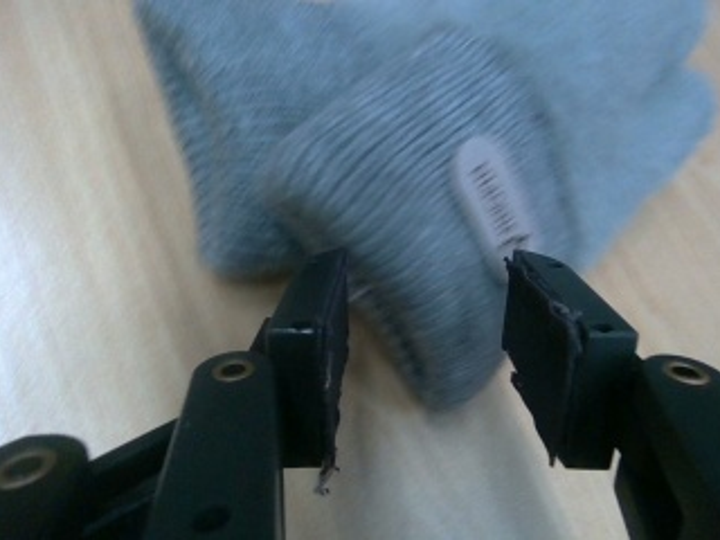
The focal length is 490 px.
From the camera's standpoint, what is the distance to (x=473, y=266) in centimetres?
9.9

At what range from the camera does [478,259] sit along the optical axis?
9.9 cm

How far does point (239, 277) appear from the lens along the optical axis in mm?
135

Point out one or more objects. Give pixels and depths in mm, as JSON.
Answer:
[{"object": "small white label", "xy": [489, 194], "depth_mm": 96}]

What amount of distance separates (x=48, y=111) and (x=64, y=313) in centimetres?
5.8

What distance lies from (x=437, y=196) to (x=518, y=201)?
0.020 meters

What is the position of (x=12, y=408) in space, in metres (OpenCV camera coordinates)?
(-0.076, 0.030, 0.108)

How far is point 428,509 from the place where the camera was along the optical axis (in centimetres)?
13.1

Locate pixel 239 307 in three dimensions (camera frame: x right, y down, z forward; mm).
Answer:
(-32, 10, 133)

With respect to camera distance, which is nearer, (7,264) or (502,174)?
(502,174)

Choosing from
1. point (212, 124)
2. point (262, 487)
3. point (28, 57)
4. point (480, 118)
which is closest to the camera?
point (262, 487)

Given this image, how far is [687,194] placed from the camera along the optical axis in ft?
0.729

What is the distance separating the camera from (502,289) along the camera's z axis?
3.99 inches

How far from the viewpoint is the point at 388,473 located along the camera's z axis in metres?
0.131

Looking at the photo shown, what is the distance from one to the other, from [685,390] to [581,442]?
18 millimetres

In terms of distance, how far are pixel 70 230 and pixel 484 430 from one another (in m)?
0.126

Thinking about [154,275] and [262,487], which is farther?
[154,275]

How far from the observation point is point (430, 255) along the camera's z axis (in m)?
0.095
